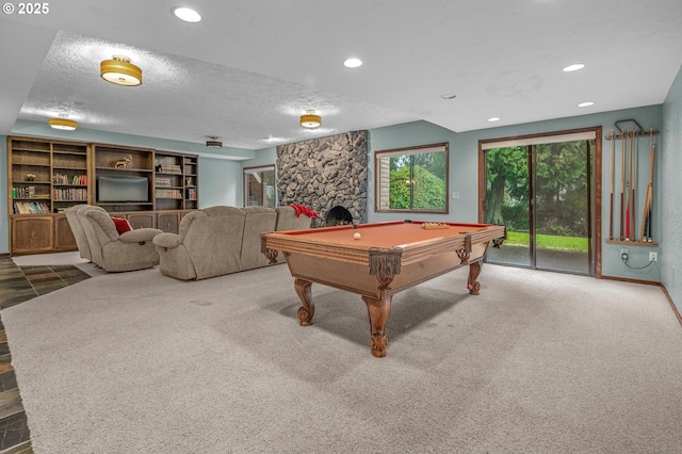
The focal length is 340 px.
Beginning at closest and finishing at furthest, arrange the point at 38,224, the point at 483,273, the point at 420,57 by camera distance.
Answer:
the point at 420,57 → the point at 483,273 → the point at 38,224

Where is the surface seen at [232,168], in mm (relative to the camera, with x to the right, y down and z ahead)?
(-3277, -1760, 10234)

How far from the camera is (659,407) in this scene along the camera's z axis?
5.58 ft

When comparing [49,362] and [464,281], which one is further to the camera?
[464,281]

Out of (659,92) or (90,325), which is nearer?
(90,325)

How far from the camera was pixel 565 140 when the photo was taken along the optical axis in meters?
4.83

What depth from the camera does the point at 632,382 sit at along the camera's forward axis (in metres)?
1.95

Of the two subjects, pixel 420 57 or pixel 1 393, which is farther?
pixel 420 57

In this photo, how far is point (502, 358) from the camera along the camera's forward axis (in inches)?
87.7

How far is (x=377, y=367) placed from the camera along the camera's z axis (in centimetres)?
212

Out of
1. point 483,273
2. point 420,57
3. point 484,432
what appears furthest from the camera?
point 483,273

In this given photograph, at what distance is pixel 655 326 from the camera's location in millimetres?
2805

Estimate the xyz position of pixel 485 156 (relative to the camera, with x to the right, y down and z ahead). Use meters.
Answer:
(2.39, -1.17, 5.59)

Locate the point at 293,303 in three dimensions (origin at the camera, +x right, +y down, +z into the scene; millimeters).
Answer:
(-482, 775, 3436)

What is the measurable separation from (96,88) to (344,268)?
4401 millimetres

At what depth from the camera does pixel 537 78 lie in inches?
128

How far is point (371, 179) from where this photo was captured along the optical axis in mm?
6906

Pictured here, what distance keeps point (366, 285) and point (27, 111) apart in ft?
21.8

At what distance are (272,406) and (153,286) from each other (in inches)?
121

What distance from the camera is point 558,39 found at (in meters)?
2.47

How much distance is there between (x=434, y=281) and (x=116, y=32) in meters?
3.95

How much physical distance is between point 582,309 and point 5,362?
4593 mm

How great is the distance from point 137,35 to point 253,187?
7.99m
